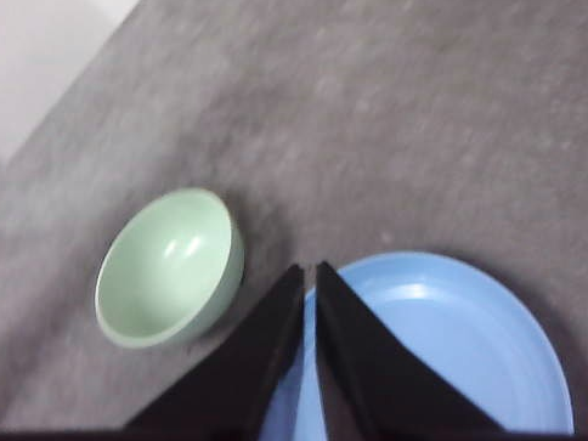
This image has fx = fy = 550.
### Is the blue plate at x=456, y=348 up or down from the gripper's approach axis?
Down

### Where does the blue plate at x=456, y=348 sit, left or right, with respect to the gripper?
Right

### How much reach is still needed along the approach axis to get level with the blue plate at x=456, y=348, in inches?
Around 7.0 in

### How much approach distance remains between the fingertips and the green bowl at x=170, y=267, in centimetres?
Around 33.1 cm

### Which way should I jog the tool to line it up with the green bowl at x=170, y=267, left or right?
Left

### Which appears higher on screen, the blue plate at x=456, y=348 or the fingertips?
The fingertips

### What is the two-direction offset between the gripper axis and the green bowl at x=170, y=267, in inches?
Left by 5.0 in, down by 8.4 in

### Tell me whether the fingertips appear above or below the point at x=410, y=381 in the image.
Above

